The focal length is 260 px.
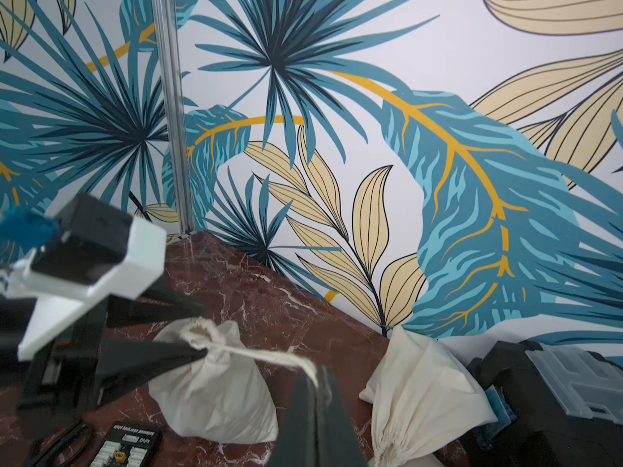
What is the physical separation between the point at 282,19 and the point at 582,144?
51.0cm

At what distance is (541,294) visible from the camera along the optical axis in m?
0.42

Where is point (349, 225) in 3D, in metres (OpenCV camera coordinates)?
(0.081, -0.016, 0.559)

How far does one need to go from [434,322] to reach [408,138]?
34.0 cm

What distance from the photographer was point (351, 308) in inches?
24.62

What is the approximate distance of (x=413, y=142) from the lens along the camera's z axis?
444 mm

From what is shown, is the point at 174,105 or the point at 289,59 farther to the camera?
the point at 174,105

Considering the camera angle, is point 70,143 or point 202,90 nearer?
point 70,143

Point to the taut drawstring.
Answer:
(262, 353)

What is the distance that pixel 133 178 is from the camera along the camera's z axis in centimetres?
68.0

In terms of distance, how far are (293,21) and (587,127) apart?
479 mm

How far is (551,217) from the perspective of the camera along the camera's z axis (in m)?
0.38

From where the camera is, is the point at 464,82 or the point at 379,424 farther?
the point at 464,82

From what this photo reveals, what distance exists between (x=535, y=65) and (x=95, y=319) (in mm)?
536

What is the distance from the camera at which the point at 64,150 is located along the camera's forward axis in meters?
0.55

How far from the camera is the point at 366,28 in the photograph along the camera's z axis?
1.391ft

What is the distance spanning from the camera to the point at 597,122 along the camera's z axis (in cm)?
32.9

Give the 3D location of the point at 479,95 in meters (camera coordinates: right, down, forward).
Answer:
(0.247, -0.190, 0.379)
